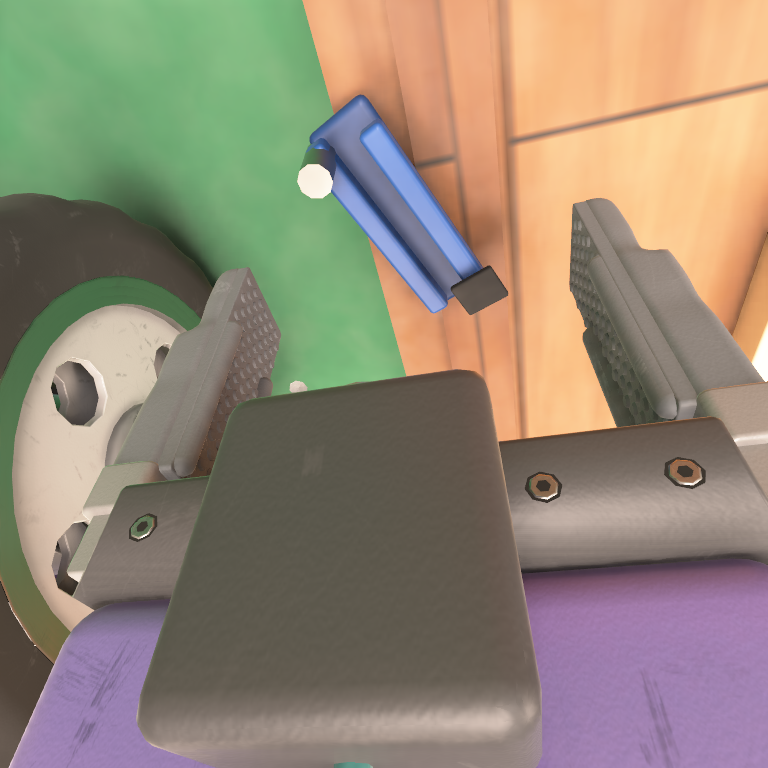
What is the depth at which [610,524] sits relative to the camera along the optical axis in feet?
0.20

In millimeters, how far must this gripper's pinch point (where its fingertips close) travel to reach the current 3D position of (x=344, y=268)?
262

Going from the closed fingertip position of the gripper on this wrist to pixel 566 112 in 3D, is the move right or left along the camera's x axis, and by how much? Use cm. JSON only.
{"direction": "right", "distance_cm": 5.6}

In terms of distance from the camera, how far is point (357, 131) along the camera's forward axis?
0.17 m

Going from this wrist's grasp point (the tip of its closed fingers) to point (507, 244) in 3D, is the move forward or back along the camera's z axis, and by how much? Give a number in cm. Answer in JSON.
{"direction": "forward", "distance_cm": 5.7}

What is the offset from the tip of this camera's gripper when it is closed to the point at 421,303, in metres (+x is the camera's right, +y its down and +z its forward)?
(0.009, -0.004, 0.080)

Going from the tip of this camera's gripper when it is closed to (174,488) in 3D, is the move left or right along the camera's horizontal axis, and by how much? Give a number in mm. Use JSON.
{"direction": "left", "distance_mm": 43}

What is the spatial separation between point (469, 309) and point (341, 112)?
0.09m

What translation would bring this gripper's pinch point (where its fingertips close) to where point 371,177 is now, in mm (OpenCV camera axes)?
(-13, -44, 32)

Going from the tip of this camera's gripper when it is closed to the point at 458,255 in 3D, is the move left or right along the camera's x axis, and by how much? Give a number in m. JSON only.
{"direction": "right", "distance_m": 0.021}

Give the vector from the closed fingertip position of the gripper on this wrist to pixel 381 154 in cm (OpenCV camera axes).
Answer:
(-0.9, -4.3, 1.1)

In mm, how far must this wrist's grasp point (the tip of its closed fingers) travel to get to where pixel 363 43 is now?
78

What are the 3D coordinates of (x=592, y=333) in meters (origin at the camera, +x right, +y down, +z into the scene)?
(0.055, -0.013, 0.131)

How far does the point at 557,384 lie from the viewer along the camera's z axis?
27.0 centimetres

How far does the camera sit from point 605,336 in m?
0.12

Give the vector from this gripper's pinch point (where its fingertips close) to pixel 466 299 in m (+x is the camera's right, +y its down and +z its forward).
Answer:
(0.025, 0.000, 0.046)

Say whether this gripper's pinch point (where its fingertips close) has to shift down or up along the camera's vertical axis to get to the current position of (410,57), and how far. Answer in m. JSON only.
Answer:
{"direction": "up", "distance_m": 0.072}

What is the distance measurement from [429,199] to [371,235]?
29mm

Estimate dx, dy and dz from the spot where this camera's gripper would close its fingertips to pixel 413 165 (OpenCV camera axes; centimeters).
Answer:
(0.3, -4.8, 3.1)
